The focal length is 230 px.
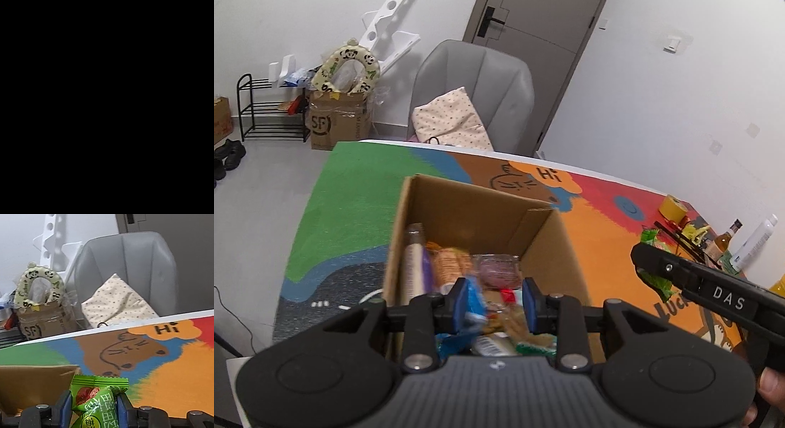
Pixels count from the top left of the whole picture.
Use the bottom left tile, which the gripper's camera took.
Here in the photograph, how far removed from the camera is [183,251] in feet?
6.106

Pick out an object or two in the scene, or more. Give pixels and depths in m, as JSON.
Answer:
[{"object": "green packet", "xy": [96, 413], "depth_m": 0.123}, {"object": "box", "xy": [15, 385], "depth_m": 0.306}]

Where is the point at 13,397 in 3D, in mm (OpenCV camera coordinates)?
(-142, 113, 318)

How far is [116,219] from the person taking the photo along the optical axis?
5.814 ft

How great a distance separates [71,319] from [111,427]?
1.818 meters

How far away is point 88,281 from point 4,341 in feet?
4.985

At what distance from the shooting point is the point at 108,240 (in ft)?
3.628

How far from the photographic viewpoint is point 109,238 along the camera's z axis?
3.646 feet

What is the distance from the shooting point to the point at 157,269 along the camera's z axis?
1020mm

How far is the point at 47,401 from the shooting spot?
12.17 inches

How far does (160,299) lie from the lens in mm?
1033

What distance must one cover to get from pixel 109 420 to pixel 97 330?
0.457m

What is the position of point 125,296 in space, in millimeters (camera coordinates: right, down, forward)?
(83, -113, 1054)

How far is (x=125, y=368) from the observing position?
1.374 feet

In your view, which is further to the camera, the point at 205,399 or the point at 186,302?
the point at 186,302

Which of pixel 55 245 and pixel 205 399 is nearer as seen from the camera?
pixel 205 399

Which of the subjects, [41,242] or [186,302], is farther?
[186,302]

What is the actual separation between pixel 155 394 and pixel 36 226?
1840 mm
